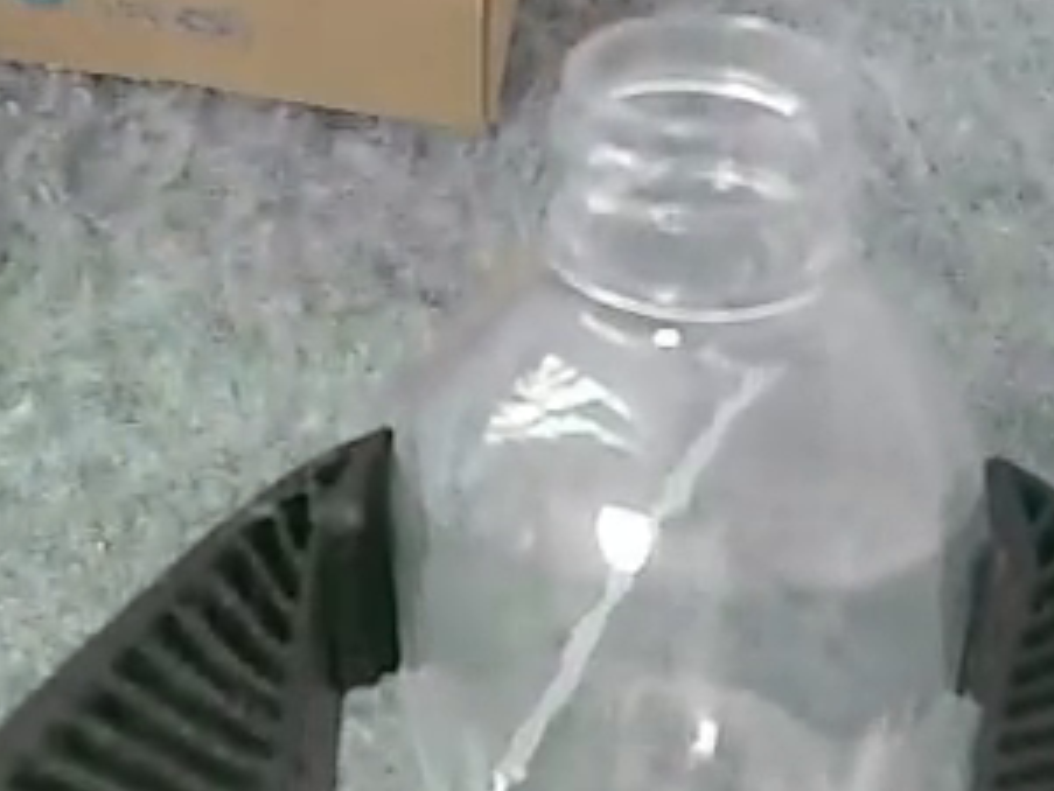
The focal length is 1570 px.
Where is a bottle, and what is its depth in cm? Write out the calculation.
Pixel: (684, 530)
Edges: (397, 549), (971, 549)
Apparent size = 971 − 397 = 574 px
Physical size ≈ 4.5 cm
Distance from the camera = focal length × physical size ÷ apparent size = 1570 × 4.5 ÷ 574 = 12.3 cm
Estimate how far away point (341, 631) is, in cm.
11.8
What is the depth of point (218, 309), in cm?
23.5
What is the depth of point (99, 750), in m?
0.10
